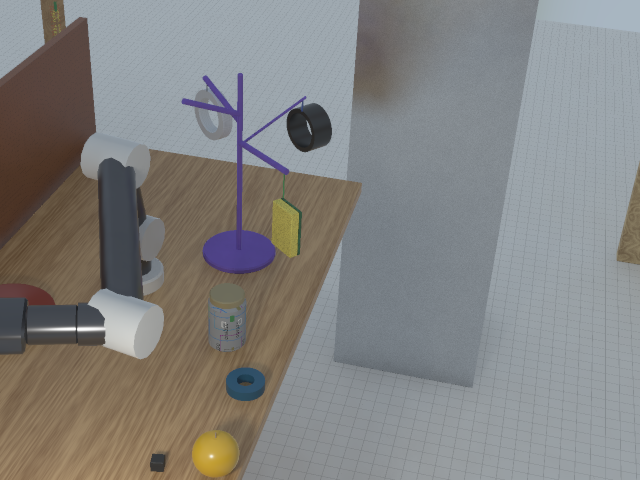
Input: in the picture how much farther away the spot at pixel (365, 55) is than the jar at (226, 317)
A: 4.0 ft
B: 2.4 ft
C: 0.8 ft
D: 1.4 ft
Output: B
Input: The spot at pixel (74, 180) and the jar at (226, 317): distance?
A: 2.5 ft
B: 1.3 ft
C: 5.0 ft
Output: A
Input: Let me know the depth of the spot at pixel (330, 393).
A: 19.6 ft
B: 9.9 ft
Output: B
